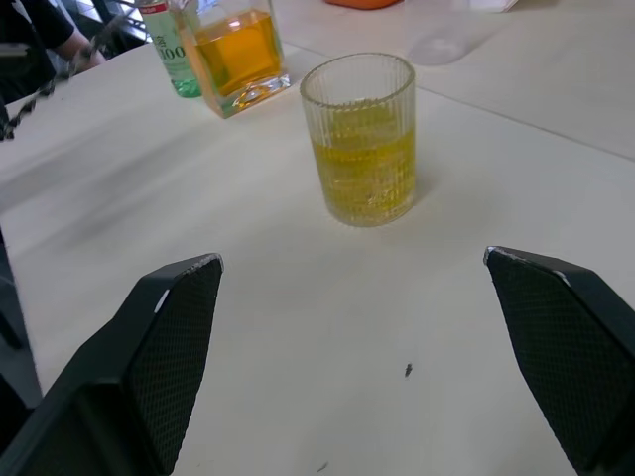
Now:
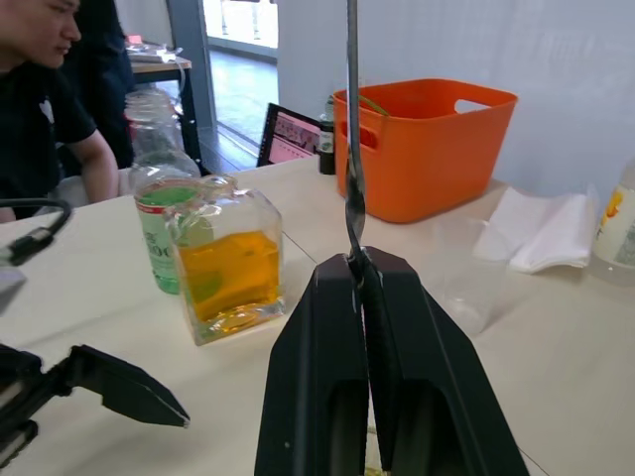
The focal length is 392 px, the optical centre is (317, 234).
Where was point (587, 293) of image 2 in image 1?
[560, 13]
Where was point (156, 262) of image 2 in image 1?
[170, 67]
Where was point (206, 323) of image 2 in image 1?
[227, 99]
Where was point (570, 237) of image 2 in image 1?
out of view
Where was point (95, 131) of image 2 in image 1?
[74, 29]
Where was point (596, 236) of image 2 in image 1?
out of view
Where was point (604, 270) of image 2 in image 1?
out of view
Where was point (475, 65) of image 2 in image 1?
out of view
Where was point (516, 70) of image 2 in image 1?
out of view
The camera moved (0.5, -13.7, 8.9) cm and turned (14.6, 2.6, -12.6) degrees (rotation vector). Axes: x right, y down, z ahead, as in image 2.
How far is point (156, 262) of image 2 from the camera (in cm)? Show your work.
Same point in image 1: (170, 67)
Lens distortion: small
Without the rotation = (170, 67) rotated by (-14.6, -2.6, 12.6) degrees = (189, 146)
Disparity in y = 146 − 262 = -116 px
Pixels from centre = 146 − 234 = -88 px
Depth = (focal length × move down − pixels from centre × move ahead) ÷ disparity = (392 × (-13.7) − (-88) × 8.9) ÷ (-116) = (-5370.4 − (-783.2)) ÷ (-116) = -4587.2 ÷ (-116) = 39.5 cm
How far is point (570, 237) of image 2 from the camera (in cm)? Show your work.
Same point in image 1: out of view, so can't triangulate
Estimated depth ≈ 45.6 cm
